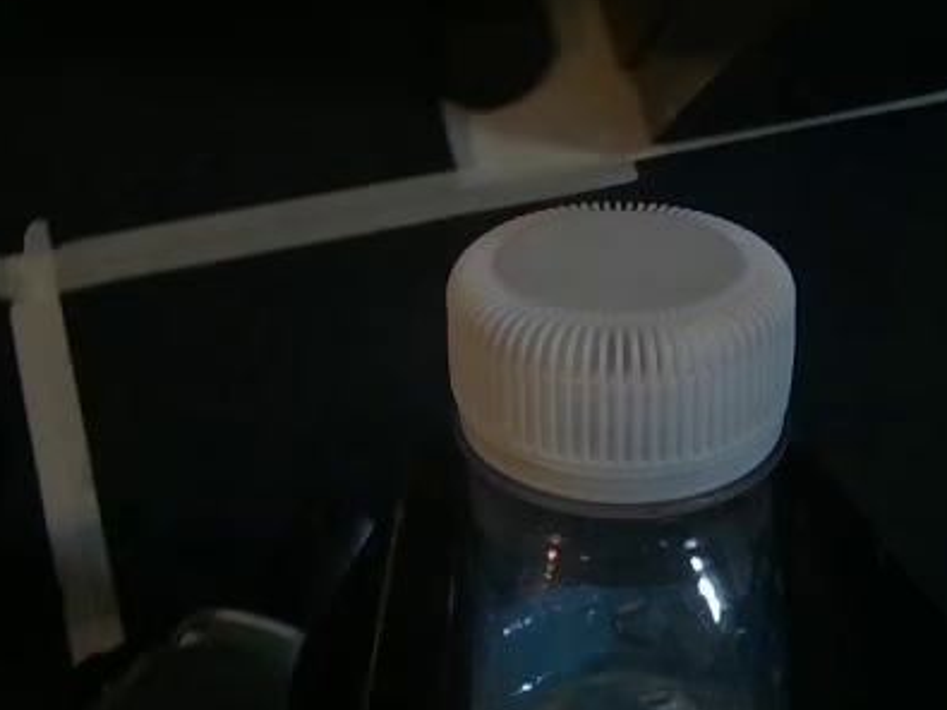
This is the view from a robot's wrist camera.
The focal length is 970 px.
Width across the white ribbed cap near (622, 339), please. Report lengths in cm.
2.7 centimetres.
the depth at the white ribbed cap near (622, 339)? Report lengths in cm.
6.8 centimetres.
